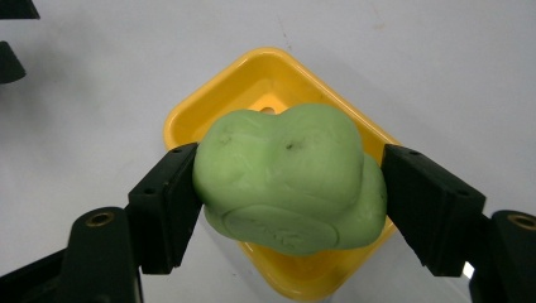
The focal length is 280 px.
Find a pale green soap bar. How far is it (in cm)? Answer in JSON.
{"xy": [291, 181], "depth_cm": 6.8}
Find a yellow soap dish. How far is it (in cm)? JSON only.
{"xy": [209, 105], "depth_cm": 17.4}
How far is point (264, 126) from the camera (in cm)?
7.9
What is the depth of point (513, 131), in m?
0.169
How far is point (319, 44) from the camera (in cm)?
21.4
